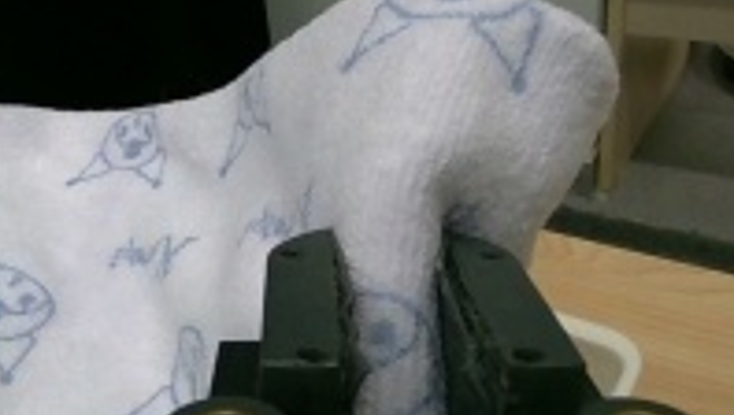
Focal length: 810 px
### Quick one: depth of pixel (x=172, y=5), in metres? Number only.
1.29

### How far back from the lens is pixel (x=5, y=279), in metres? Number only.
0.15

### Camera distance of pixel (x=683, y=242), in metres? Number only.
1.40

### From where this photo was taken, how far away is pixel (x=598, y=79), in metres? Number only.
0.10

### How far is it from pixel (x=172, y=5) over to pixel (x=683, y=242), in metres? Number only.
0.94

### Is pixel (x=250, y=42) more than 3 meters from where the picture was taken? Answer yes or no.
no

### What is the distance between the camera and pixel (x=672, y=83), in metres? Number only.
1.80

